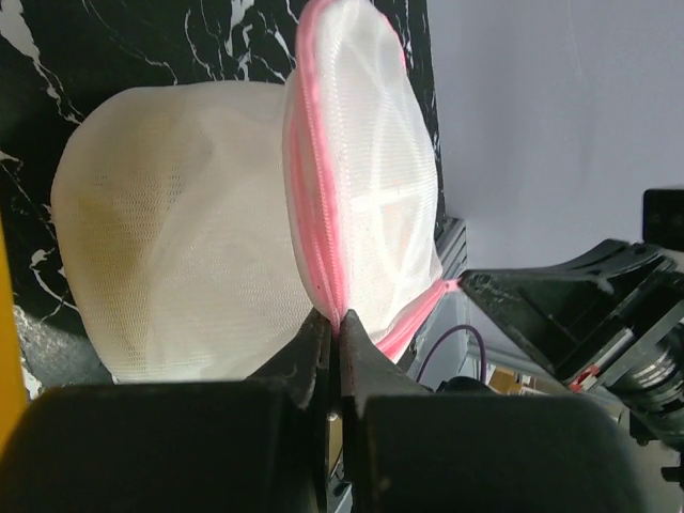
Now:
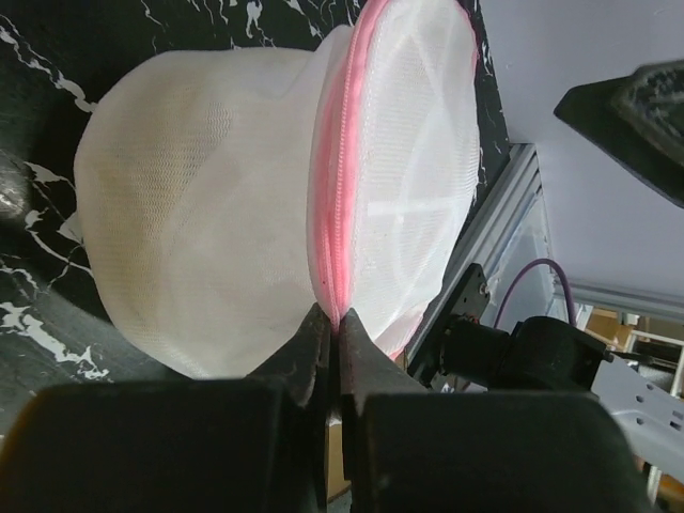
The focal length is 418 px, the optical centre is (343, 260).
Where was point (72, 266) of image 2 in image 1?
[64, 305]
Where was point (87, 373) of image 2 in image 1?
hidden
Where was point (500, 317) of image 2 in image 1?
[423, 373]
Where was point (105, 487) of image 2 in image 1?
on the gripper
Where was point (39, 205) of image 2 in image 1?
[46, 245]
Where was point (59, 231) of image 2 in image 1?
[59, 271]
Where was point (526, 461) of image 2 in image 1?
on the gripper
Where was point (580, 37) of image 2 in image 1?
[510, 143]
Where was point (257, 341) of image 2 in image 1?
hidden
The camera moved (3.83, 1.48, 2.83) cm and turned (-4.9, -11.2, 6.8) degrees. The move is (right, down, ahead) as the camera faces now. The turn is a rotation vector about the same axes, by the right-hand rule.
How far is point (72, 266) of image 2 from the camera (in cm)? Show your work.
Match in image 1: (64, 305)
Lens distortion: small
Corrected for the turn = (64, 305) rotated by (4.9, 11.2, -6.8) degrees = (175, 291)
Shift in x = 175 - 72 = 103 px
Pixels from centre = 175 - 343 = -168 px
Depth = (focal length * move right - pixels from centre * move ahead) / shift = (418 * 3.83 - (-168) * 2.83) / 103 = (1600.94 - (-475.44)) / 103 = 2076.38 / 103 = 20.2 cm
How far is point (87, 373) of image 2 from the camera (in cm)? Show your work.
Match in image 1: hidden, so can't triangulate
Depth ~ 21.2 cm
